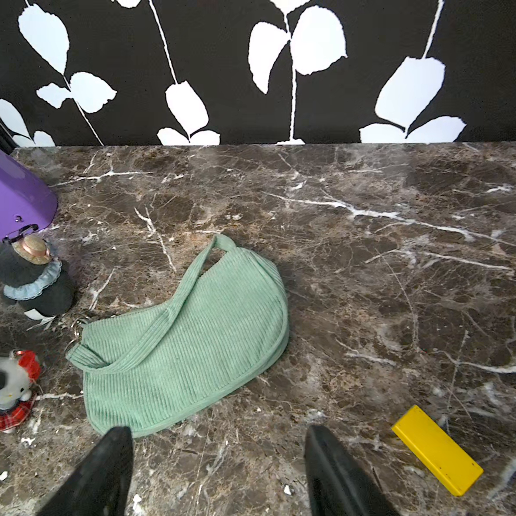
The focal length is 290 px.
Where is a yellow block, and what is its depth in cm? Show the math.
Position in the image: (437, 455)
Edge pixels: (424, 464), (450, 437)
Apparent size = sqrt((450 - 424)^2 + (464 - 437)^2) = 37 px
Actual size ≈ 3.1 cm
Depth = focal length * actual size / apparent size = 290 * 3.1 / 37 = 24.3 cm
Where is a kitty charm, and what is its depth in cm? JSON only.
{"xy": [11, 386], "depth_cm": 32.9}
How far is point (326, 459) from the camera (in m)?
0.075
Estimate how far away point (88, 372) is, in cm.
35.0
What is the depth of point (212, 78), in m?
0.489
